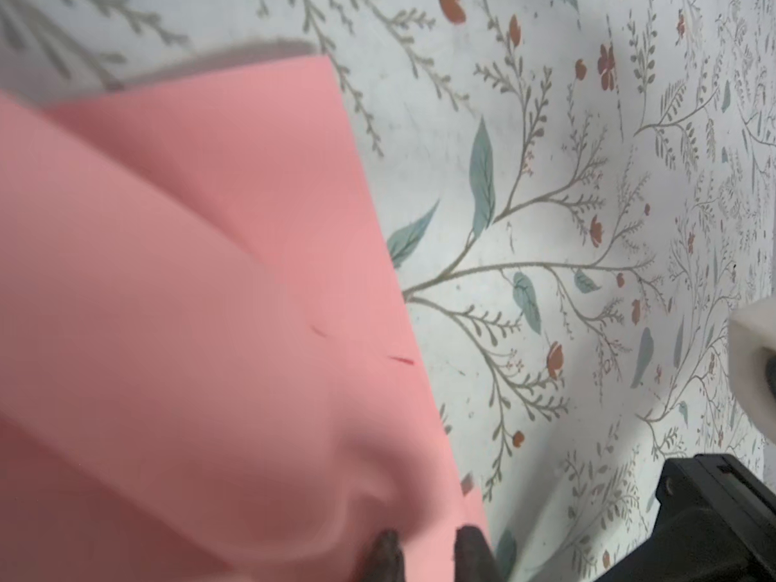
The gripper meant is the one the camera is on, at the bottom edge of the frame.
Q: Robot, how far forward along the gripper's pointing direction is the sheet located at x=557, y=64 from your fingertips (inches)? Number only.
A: 3.9
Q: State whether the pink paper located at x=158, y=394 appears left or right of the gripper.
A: left
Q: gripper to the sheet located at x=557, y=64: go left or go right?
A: right
